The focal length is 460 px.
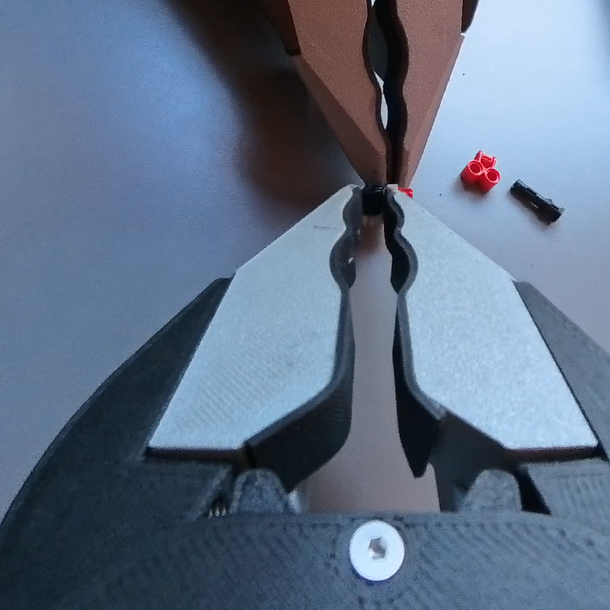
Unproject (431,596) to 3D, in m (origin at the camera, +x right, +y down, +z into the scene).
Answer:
(0.013, 0.029, 0.050)

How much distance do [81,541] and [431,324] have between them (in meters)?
0.058

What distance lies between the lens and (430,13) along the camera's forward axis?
0.130m

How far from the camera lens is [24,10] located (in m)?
0.181

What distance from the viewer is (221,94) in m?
0.181

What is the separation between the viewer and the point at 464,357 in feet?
0.253

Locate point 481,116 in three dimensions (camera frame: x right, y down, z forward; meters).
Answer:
(0.083, -0.089, 0.193)

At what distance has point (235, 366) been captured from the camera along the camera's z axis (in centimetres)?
8.1

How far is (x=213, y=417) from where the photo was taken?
74mm

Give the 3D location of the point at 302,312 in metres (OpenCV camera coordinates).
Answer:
(0.000, 0.001, 0.090)

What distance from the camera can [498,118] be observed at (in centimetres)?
19.4

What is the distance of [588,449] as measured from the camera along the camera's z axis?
63 mm

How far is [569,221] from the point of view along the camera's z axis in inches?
7.26
